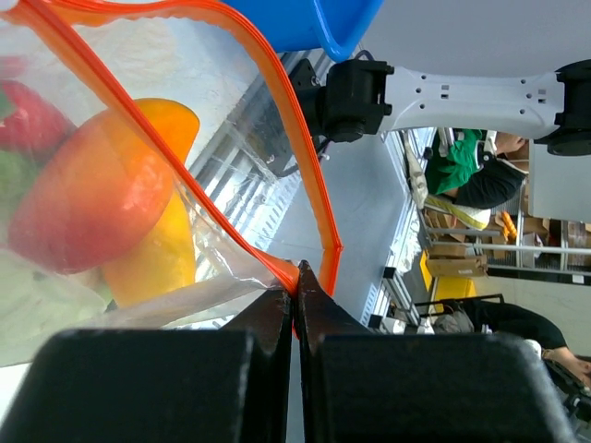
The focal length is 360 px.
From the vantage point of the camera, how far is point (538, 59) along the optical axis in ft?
2.021

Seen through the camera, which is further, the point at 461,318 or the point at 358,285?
the point at 461,318

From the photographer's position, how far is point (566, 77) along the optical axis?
0.379m

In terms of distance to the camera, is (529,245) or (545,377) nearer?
(545,377)

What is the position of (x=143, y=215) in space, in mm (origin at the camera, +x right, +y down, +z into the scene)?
(-83, -5, 192)

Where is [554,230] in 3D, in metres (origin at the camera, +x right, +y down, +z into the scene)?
(2.712, 0.063, 3.786)

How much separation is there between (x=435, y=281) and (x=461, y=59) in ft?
13.039

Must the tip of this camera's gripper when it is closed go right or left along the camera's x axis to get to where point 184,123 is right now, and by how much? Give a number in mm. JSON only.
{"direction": "left", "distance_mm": 64}

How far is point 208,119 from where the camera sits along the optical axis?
1.289ft

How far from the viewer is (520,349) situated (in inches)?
1.33

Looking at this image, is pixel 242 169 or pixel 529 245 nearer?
pixel 242 169

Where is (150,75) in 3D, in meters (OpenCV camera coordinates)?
(-0.140, -0.141, 0.337)

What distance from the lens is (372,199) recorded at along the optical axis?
2.485 ft

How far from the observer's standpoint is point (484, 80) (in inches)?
15.61

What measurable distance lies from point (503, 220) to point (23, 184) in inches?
168.41

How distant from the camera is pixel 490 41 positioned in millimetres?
621

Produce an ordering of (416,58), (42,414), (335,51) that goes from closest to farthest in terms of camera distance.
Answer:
(42,414), (335,51), (416,58)

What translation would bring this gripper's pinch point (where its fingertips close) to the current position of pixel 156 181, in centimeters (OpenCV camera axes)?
(-7.4, -4.1, 4.3)

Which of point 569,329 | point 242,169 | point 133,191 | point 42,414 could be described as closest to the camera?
point 42,414

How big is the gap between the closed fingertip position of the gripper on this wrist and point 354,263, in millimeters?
558

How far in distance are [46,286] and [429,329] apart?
96.2 cm

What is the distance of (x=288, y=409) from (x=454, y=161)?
1406 mm

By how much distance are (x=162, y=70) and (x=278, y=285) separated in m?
0.313

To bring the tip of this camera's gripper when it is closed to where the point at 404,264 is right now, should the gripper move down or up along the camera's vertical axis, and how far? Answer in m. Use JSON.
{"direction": "down", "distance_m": 0.107}

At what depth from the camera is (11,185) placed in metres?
0.202

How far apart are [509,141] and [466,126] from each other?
113.3cm

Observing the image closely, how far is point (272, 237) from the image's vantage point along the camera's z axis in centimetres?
48.9
